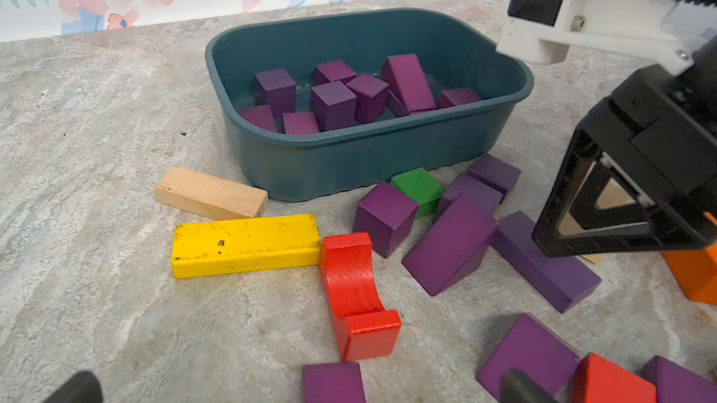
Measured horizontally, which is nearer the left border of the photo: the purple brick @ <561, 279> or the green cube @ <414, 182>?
the green cube
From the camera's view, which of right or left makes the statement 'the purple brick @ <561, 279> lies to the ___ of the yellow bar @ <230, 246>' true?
right
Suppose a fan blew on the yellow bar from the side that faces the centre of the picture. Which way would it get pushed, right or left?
left
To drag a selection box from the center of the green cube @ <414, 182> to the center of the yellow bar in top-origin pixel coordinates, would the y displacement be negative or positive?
positive
